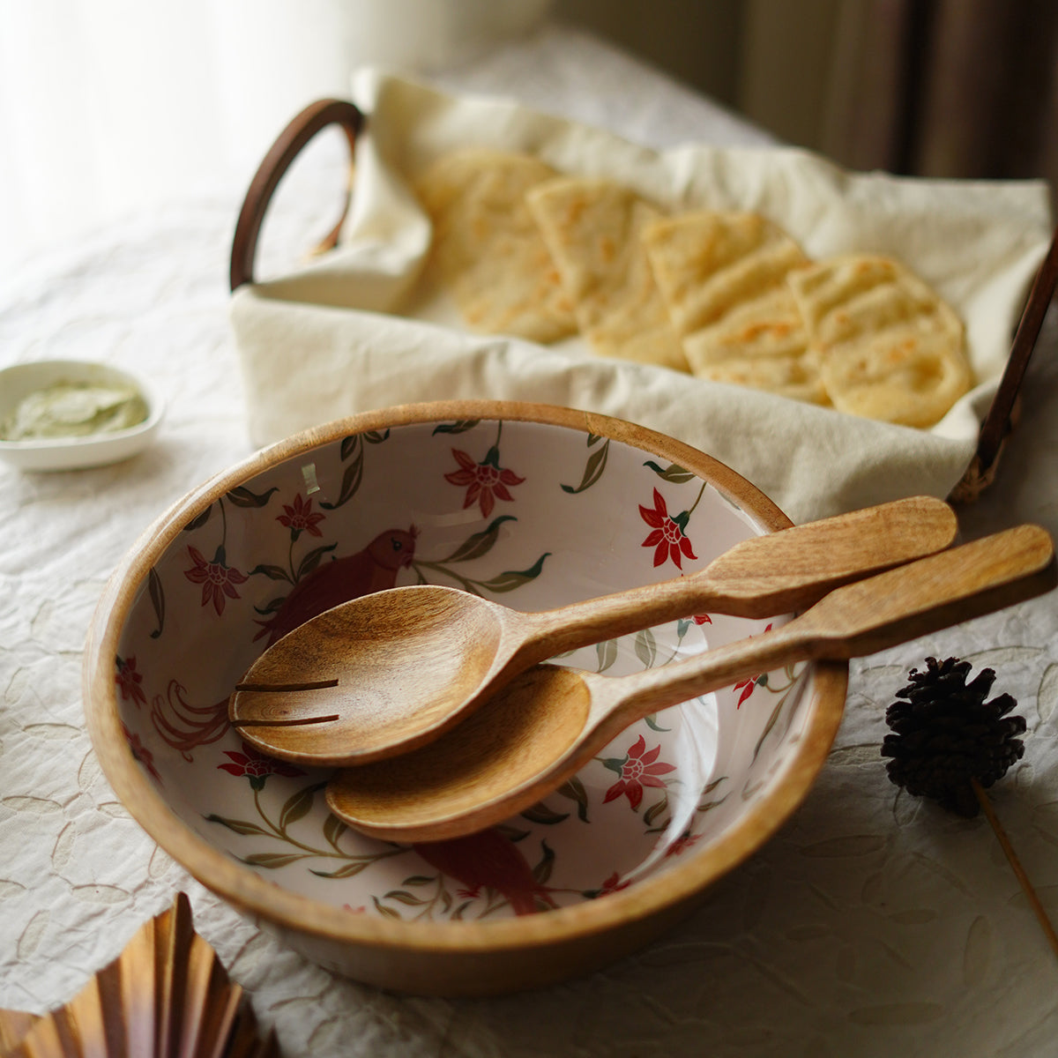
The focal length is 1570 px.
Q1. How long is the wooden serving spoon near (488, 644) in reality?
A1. Around 25.9 cm long.

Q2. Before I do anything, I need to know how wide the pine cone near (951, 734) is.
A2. Close to 4.6 cm.

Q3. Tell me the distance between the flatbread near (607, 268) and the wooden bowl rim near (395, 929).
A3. Just about 42.5 cm.

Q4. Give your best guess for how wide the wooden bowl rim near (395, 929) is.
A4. roughly 22.3 cm

